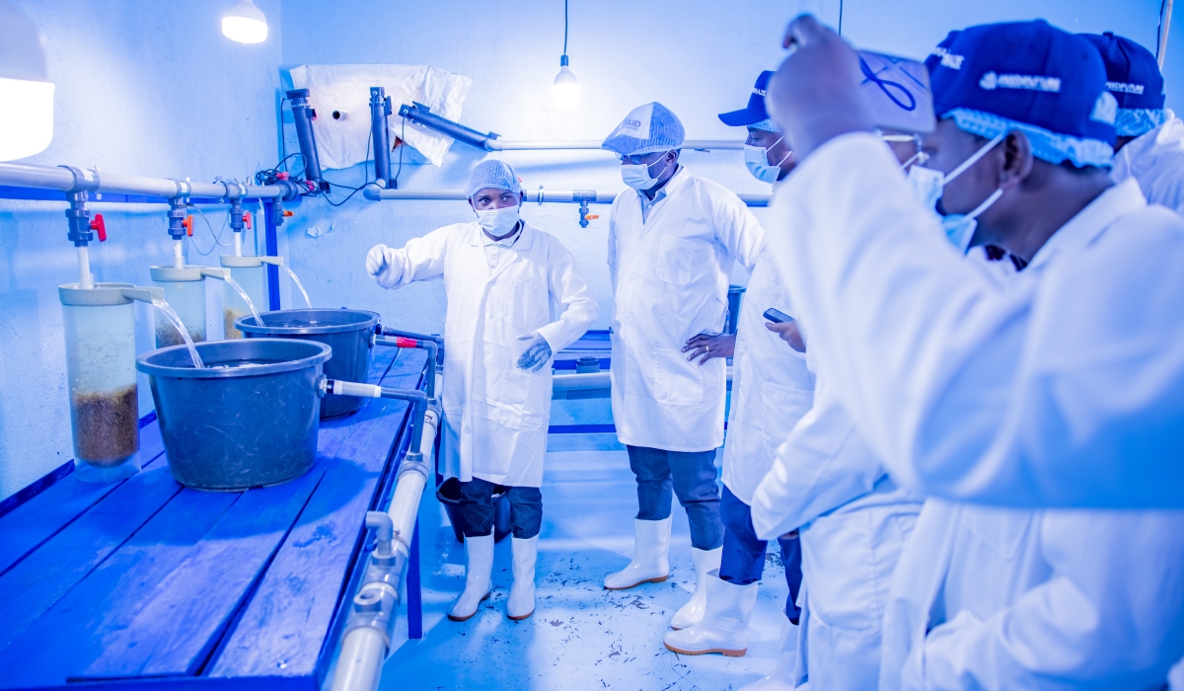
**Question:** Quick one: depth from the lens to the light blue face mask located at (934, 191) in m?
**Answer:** 1.059 metres.

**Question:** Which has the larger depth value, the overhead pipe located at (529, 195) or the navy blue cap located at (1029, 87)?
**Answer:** The overhead pipe.

